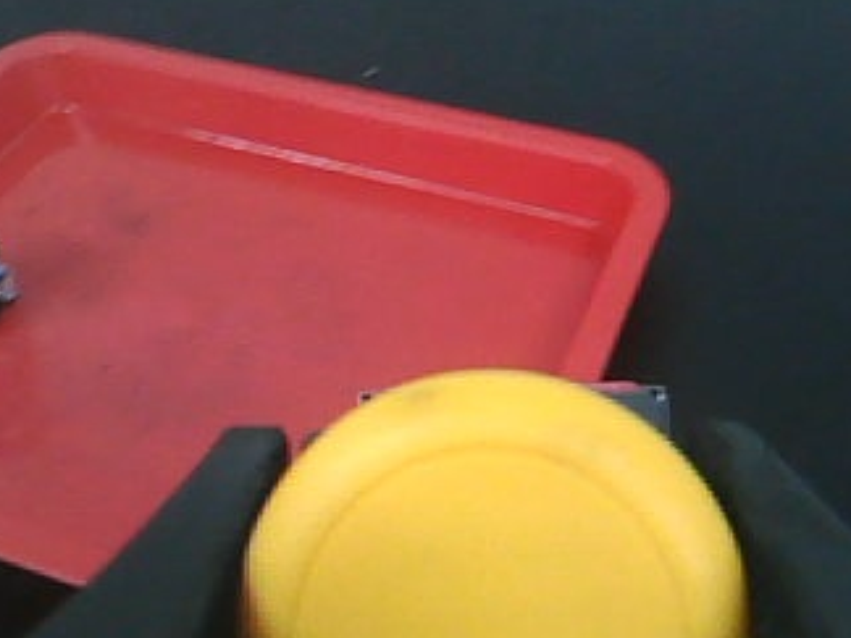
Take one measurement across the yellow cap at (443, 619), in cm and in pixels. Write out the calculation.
True span ≈ 3.4 cm
Edge pixels: (245, 619), (744, 619)
Span in the image = 744 - 245 = 499 px
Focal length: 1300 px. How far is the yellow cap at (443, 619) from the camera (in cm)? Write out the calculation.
Distance from the camera = focal length * true span / span in the image = 1300 * 3.4 / 499 = 8.9 cm
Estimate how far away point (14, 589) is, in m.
0.432
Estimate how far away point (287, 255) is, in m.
0.549
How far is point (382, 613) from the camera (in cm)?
8.8
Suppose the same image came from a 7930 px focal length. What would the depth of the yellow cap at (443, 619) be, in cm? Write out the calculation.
Distance from the camera = focal length * true span / span in the image = 7930 * 3.4 / 499 = 54.0 cm
